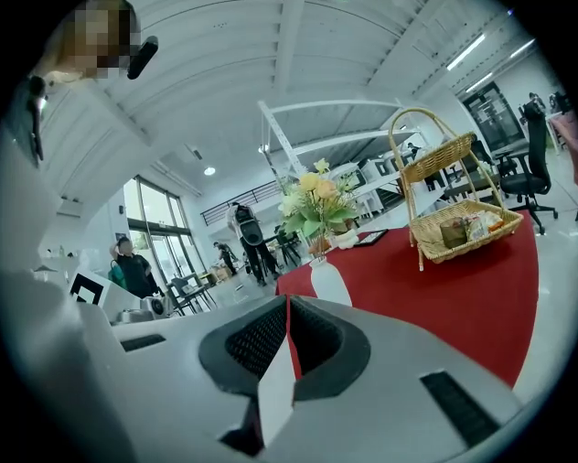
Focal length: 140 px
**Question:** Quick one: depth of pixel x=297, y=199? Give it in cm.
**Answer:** That's 23.6cm.

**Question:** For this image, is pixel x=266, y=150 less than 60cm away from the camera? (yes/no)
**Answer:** no

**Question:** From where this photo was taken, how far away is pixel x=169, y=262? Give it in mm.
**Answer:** 3631mm from the camera.

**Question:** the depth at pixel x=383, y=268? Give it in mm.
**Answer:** About 329mm from the camera.

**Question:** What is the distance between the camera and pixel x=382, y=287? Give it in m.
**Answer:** About 0.260m.

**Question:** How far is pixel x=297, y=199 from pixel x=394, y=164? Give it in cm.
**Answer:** About 152.7cm.

